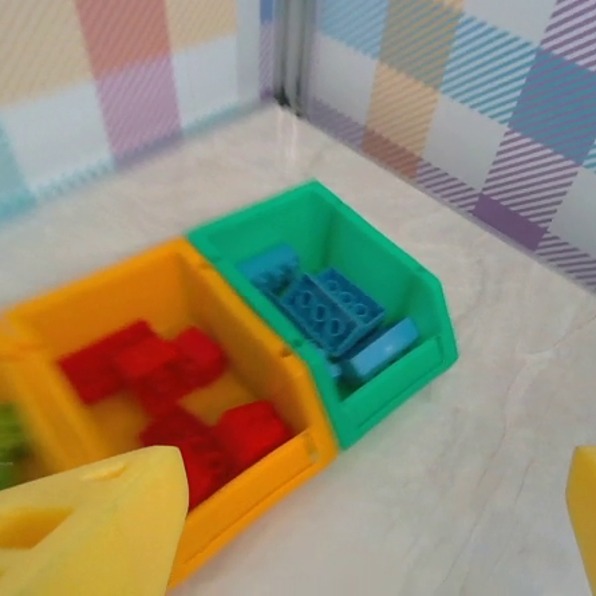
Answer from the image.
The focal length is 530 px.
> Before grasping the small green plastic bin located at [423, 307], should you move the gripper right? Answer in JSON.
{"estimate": true}
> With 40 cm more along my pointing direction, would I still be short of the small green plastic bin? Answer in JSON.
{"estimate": false}
